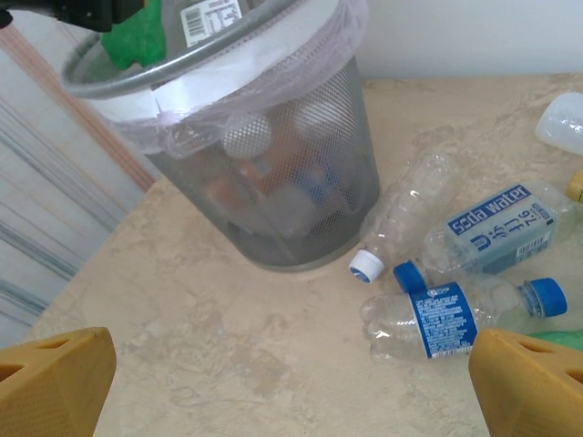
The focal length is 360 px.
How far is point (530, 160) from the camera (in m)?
0.41
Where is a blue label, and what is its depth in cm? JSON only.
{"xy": [448, 331], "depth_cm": 27.9}
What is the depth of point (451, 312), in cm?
28.1
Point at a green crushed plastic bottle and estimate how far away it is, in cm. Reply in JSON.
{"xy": [137, 40], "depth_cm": 31.6}
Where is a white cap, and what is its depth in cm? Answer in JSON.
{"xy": [365, 266], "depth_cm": 35.6}
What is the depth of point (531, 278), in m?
0.33
